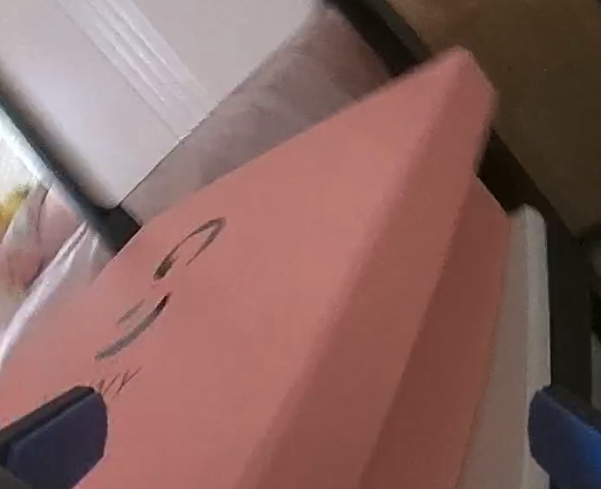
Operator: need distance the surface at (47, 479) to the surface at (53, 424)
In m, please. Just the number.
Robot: 0.010
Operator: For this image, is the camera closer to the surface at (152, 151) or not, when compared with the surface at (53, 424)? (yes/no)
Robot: No.
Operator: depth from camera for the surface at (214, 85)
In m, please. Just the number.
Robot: 0.467
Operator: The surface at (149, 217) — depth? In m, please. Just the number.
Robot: 0.616
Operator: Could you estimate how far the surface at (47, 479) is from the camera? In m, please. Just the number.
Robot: 0.105
